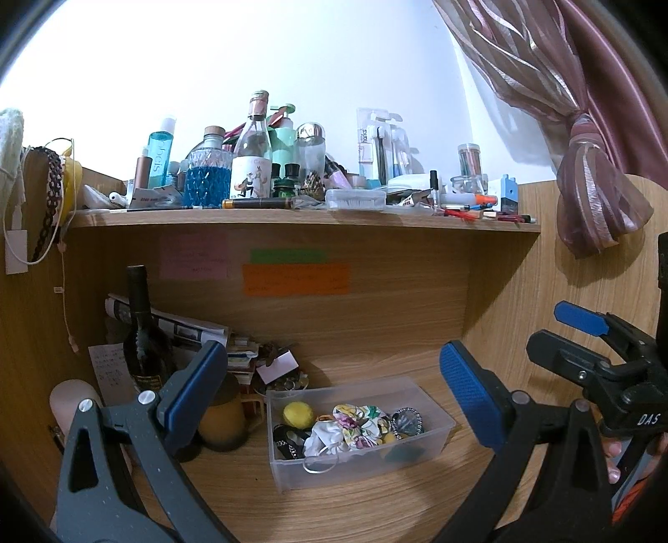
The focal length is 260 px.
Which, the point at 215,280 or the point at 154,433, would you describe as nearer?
the point at 154,433

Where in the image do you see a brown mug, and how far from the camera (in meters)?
(223,418), 0.295 meters

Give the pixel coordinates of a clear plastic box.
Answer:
[434,432]

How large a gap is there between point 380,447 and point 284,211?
0.302m

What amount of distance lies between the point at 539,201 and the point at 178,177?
0.643 meters

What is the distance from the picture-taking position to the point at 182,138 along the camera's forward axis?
15.93 inches

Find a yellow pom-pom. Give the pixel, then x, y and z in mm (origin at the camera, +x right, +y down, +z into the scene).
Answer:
[297, 414], at (-57, 222, 352)

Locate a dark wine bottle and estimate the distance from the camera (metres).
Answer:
(142, 334), 0.240 metres

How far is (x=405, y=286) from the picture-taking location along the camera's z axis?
1.800ft

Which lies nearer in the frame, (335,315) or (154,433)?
(154,433)

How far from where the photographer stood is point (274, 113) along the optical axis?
385 millimetres

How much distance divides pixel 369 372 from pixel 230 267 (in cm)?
37.9

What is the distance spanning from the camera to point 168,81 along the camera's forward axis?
0.369 m

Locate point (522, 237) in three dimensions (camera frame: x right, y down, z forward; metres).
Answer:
(0.376, -0.068, 0.411)

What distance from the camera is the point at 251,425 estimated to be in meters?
0.343

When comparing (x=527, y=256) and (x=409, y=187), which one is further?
(x=527, y=256)

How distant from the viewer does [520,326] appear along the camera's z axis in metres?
0.413

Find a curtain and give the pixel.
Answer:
[593,188]

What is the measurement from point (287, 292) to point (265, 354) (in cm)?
12.7

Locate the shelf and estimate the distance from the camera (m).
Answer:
(301, 217), 0.264 m

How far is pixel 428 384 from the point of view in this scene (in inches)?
20.52

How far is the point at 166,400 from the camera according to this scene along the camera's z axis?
0.062 meters

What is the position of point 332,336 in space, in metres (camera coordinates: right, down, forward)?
(-0.004, 0.137, 0.525)
